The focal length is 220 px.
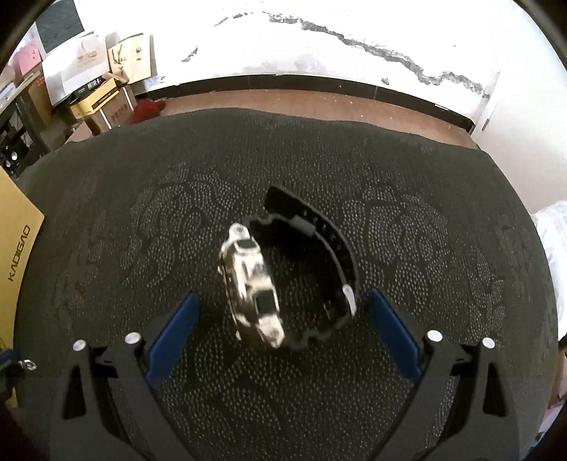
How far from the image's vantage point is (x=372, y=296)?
101 millimetres

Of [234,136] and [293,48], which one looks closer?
[234,136]

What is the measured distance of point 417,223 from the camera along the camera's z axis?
13.7cm

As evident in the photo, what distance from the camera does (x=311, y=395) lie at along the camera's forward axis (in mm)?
87

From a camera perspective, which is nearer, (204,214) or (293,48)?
(204,214)

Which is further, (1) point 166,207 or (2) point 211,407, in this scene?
(1) point 166,207

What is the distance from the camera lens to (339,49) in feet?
2.83

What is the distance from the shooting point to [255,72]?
1048 millimetres

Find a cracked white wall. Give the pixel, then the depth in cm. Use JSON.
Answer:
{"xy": [284, 46], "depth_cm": 89.1}

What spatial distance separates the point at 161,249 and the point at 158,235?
1.2 centimetres

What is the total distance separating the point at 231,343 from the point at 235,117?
0.21m

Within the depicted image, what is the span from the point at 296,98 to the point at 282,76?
0.18m

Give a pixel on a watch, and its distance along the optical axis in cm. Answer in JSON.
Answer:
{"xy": [255, 284], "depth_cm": 7.0}

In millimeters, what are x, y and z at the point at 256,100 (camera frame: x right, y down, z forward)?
(-160, -747, 1064)

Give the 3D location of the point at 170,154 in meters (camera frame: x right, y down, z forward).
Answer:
(-0.107, -0.074, 0.176)

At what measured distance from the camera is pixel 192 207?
0.14 m

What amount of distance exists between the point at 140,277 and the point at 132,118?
56.42 inches

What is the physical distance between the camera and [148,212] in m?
0.14

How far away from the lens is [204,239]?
0.431 feet
